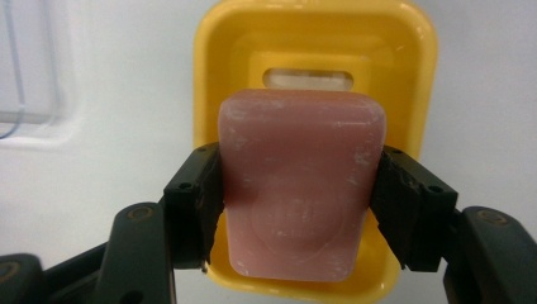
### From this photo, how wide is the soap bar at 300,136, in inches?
Close to 1.8 in.

